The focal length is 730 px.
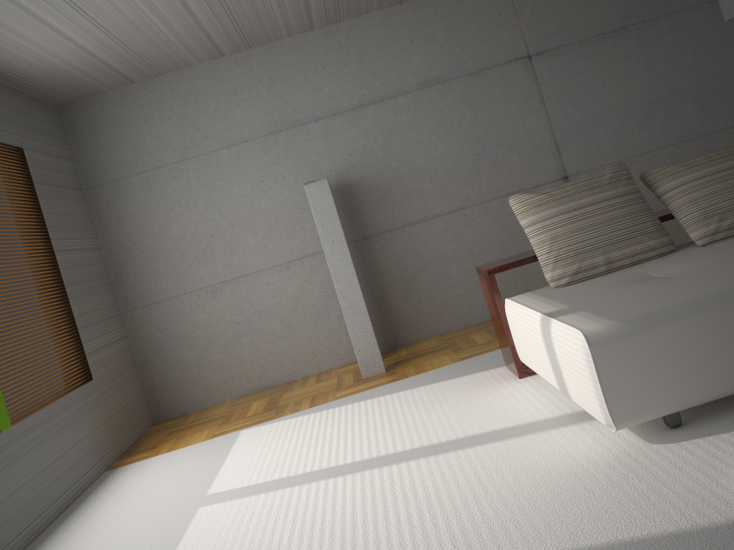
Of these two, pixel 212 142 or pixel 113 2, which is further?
pixel 212 142

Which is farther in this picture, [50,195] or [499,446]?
[50,195]

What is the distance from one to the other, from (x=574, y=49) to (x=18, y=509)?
19.4 ft

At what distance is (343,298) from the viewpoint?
19.8 ft

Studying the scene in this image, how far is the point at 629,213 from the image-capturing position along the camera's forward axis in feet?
14.3

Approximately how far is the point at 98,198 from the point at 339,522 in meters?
4.71

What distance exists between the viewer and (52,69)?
5.78 m

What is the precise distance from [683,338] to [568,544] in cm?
105

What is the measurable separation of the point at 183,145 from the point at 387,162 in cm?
195

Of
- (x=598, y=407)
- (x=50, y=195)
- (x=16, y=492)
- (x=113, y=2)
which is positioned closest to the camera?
(x=598, y=407)

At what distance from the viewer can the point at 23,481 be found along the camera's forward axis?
4.48 meters

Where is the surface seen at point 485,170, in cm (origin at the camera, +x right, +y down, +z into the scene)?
(114, -100, 695)

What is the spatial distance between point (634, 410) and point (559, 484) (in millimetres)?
442

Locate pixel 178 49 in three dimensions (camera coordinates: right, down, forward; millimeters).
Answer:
(-1634, -1954, 6200)

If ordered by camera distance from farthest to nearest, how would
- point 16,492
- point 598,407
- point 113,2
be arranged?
point 113,2 → point 16,492 → point 598,407

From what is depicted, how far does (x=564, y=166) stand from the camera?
6.96 metres

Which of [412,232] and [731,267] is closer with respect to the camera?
[731,267]

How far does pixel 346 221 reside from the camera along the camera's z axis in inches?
274

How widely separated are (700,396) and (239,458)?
9.55 feet

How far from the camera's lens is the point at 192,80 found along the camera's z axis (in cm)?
683

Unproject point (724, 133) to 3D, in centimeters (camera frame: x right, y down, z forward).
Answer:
(346, -137, 697)

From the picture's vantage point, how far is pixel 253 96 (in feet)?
22.5

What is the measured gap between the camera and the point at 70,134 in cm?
684
